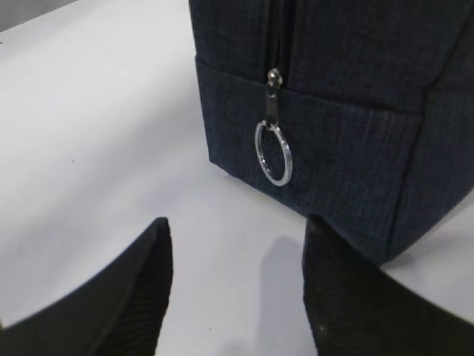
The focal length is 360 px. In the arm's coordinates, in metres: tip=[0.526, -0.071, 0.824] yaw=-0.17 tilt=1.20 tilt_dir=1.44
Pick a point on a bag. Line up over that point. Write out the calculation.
Bag: pixel (338, 101)
Spot straight below the gripper: (254, 332)
Offset right in the image ≈ 0.043 m
Offset up in the image ≈ 0.047 m
Image right, in the arm's axes = (cos(yaw), sin(yaw)) = (cos(-0.17), sin(-0.17)) = (0.986, -0.169)
Image up, in the arm's axes = (-sin(yaw), cos(yaw)) = (0.169, 0.986)
Move = offset right · image right + offset up · image up = 0.043 · (0.986, -0.169) + 0.047 · (0.169, 0.986) = (0.050, 0.039) m
New position = tip + move = (0.526, -0.071) + (0.050, 0.039) = (0.576, -0.032) m
Length of the move = √(0.050² + 0.039²) = 0.063 m
Lined up before moving (within 0.02 m)? 0.063 ≥ 0.02, so no
